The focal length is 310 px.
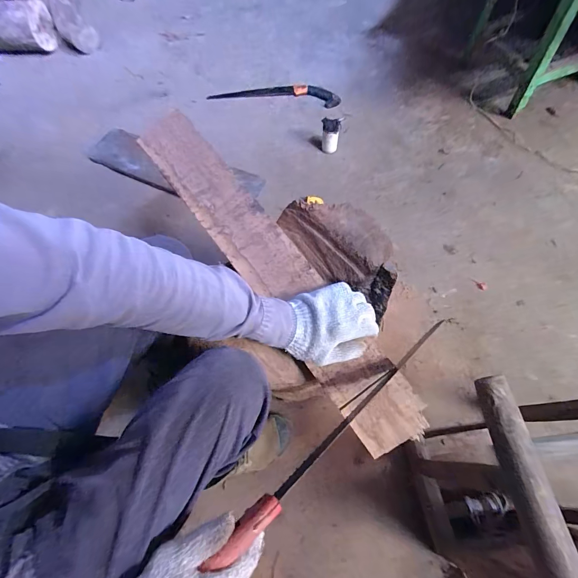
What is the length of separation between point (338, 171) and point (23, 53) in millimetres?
1679

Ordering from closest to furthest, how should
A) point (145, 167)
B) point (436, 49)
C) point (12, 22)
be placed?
point (145, 167) → point (436, 49) → point (12, 22)

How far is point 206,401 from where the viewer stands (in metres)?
0.333

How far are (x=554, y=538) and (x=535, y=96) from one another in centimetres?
137.6

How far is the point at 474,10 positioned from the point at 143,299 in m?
1.548

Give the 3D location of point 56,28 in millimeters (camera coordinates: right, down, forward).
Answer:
(-1068, -1199, 1437)

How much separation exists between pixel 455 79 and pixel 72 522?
1616 mm

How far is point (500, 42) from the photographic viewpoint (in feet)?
3.617

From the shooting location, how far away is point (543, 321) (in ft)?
2.741

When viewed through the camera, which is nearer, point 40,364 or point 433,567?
point 40,364

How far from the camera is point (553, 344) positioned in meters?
0.805

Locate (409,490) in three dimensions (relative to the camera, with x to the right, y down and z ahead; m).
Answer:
(0.258, 0.433, 0.671)

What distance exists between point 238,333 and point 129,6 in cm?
212.5

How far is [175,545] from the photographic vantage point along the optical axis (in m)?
0.302

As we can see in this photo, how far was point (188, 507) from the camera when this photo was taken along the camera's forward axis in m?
0.340

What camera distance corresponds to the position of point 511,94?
3.586 ft

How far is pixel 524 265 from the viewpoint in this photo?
908 millimetres

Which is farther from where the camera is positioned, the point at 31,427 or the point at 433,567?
the point at 433,567

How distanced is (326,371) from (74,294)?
0.349m

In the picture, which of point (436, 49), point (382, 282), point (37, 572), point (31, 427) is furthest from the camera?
point (436, 49)

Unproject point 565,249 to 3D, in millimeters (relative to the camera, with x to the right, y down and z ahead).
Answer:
(811, -115, 917)

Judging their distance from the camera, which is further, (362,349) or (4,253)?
(362,349)

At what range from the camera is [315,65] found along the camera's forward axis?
125.8cm
